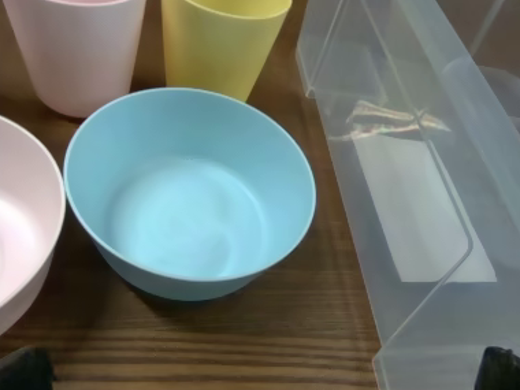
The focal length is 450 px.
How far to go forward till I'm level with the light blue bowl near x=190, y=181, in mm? 176
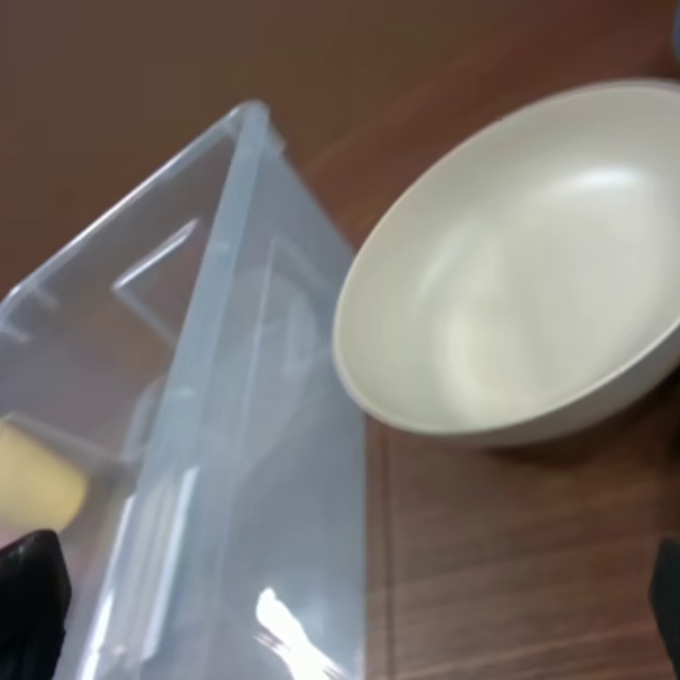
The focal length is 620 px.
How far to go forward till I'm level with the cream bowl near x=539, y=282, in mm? 235
